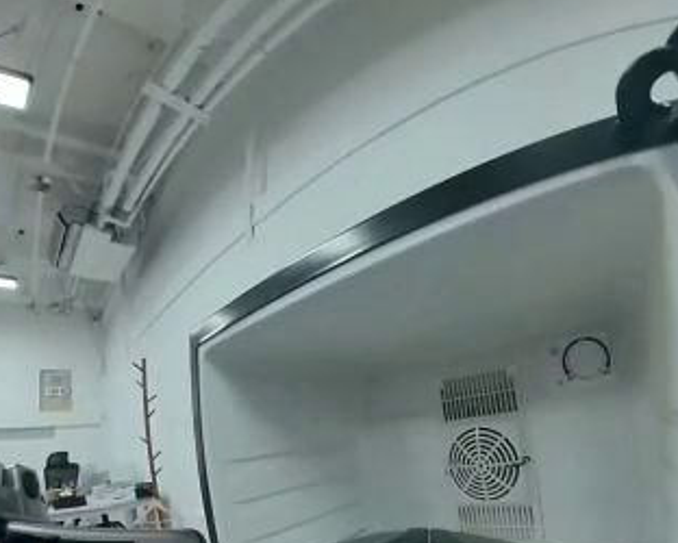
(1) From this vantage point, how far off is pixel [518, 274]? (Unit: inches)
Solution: 7.1 inches
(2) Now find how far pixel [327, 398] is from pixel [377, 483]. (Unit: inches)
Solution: 5.1 inches
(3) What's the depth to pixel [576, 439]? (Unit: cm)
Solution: 22.0 centimeters
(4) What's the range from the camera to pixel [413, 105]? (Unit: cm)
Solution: 121.1 centimeters
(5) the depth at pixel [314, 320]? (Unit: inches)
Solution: 9.8 inches
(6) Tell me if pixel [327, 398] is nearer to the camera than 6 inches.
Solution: no
